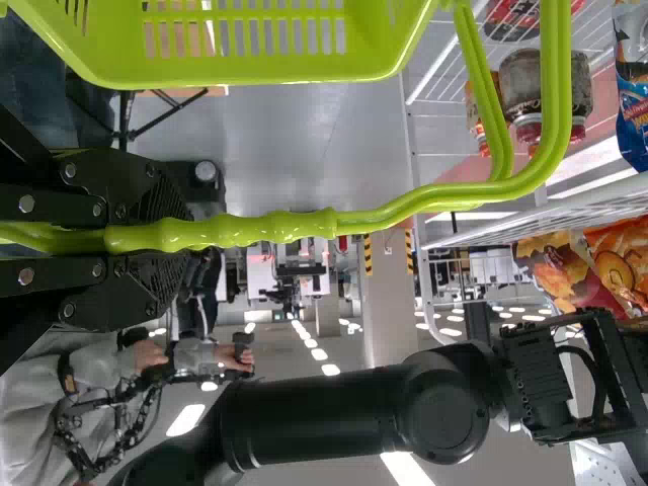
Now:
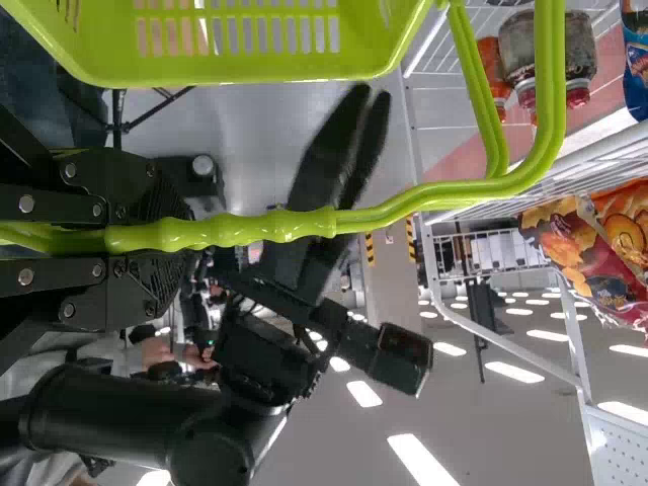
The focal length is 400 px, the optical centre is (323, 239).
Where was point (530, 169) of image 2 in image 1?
moved
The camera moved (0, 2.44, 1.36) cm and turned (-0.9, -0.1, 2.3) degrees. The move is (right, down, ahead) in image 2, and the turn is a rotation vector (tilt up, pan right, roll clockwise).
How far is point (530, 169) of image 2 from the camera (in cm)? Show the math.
Match in image 1: it moved, so can't triangulate
Estimated depth ≈ 14.8 cm
